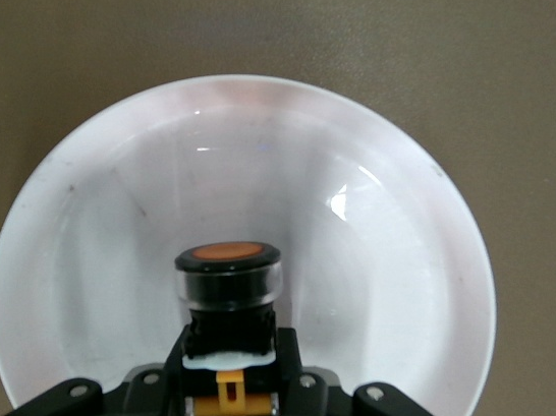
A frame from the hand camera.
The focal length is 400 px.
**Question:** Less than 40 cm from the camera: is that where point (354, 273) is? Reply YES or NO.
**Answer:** YES

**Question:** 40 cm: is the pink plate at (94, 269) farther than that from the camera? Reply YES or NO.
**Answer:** NO

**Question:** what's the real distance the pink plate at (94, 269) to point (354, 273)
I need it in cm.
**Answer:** about 10.4 cm

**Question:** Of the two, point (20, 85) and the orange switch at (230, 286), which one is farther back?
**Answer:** point (20, 85)

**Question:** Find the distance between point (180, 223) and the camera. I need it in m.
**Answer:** about 0.153 m

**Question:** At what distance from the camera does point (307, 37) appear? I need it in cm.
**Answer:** about 14.3 cm

